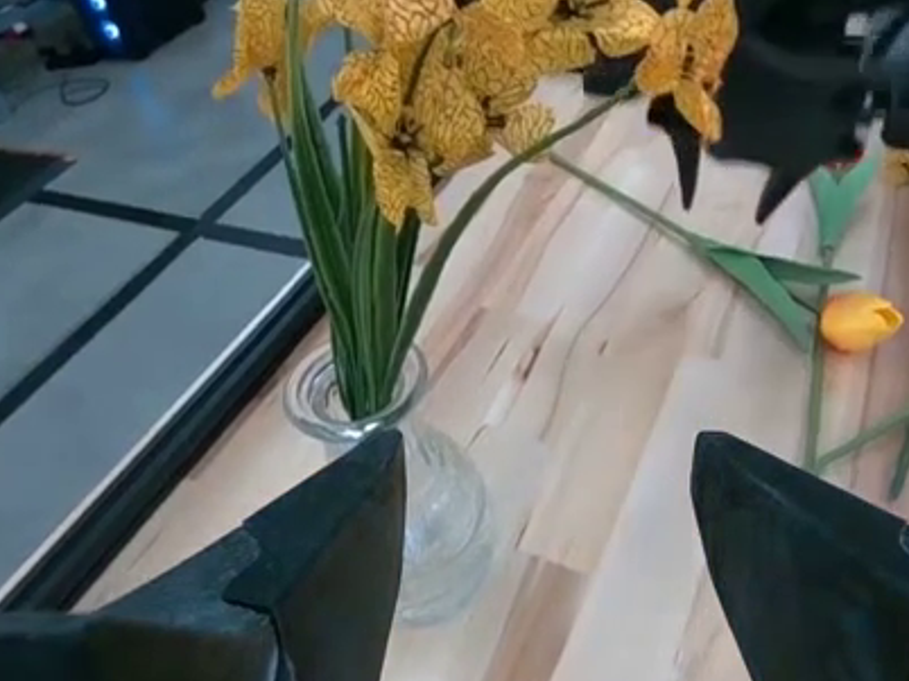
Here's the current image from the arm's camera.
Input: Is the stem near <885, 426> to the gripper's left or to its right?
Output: right
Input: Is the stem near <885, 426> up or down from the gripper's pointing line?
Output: down
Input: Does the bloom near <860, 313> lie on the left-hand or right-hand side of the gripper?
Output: right
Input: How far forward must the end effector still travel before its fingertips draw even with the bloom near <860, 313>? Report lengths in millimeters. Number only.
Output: 277
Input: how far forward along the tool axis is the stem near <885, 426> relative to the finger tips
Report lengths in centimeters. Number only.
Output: 23.6
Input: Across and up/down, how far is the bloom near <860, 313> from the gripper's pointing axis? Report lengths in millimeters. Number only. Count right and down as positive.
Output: [191, 63]
